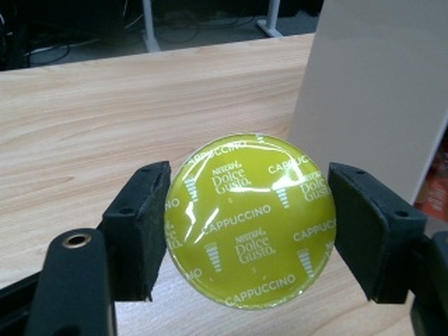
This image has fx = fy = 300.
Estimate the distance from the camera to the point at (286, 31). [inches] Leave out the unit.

76.1

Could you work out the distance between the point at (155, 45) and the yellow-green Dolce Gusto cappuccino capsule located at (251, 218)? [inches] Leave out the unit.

67.8

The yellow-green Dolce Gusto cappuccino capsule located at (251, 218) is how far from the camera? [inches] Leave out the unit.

3.2

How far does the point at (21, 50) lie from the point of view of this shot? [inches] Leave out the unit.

56.0

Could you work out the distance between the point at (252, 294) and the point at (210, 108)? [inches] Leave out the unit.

9.5

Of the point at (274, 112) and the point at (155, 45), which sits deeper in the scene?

point at (155, 45)

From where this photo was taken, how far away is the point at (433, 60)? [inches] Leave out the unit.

4.9

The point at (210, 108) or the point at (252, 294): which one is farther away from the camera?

point at (210, 108)

